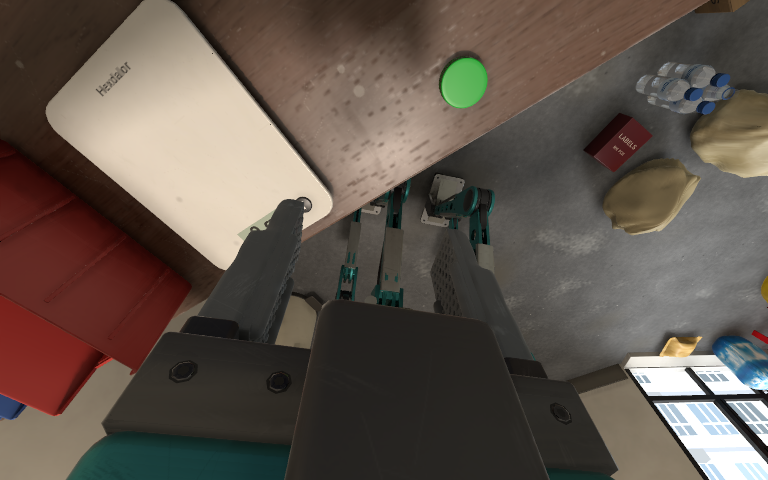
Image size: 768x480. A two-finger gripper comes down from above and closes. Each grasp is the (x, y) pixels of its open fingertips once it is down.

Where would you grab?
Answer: [[440, 113], [483, 46]]

